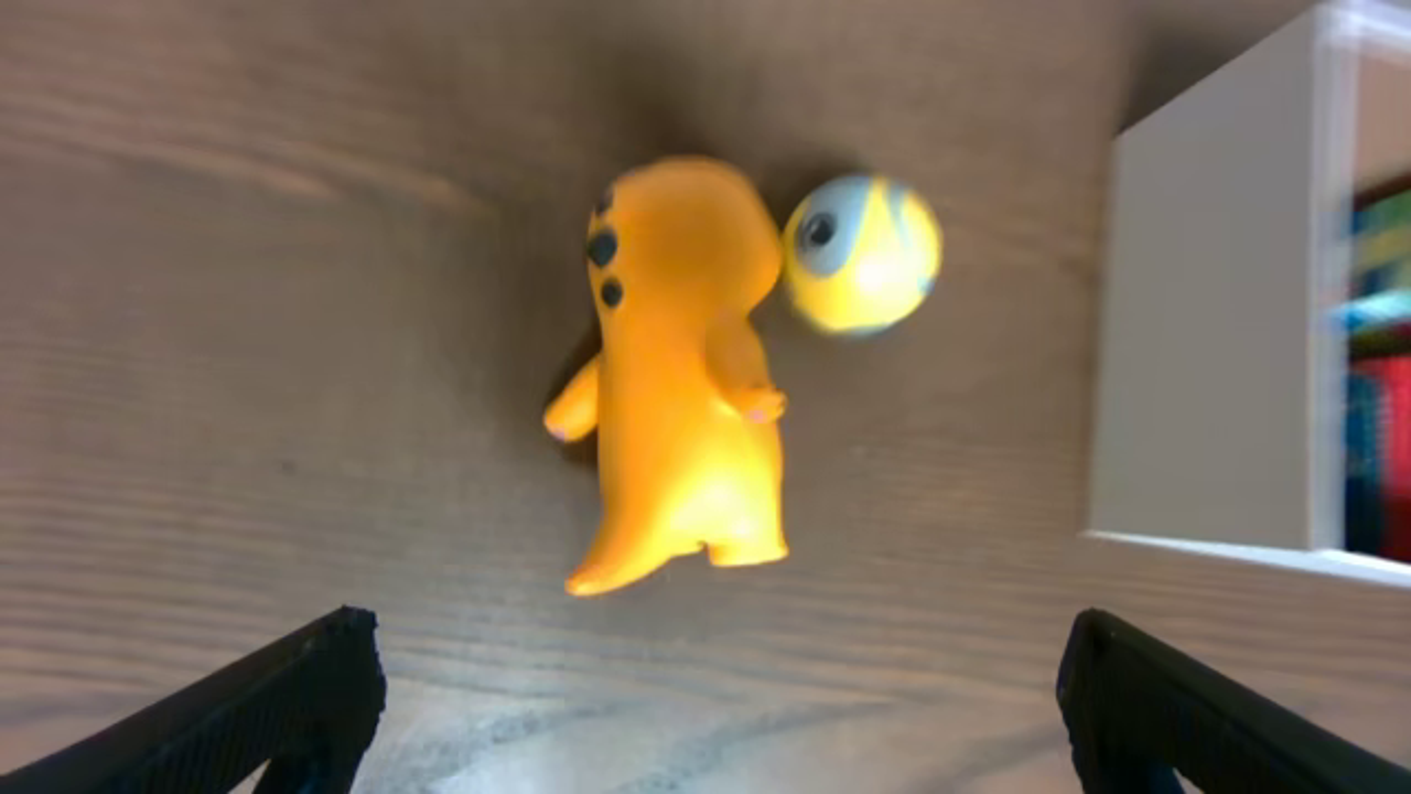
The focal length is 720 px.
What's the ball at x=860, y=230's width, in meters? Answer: 0.055m.
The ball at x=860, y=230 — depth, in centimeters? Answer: 24.2cm.
